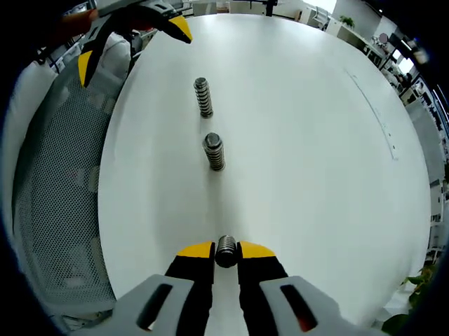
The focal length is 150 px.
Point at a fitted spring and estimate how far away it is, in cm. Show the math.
Pixel: (212, 143)
Edge pixels: (206, 154), (223, 149)
Size in pixels = √((223 − 206)² + (154 − 149)²) = 18 px
Actual size ≈ 1.4 cm
Depth = focal length × actual size / size in pixels = 150 × 1.4 / 18 = 11.7 cm
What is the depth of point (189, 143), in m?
0.17
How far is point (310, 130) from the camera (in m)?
0.18
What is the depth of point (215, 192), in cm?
15.8
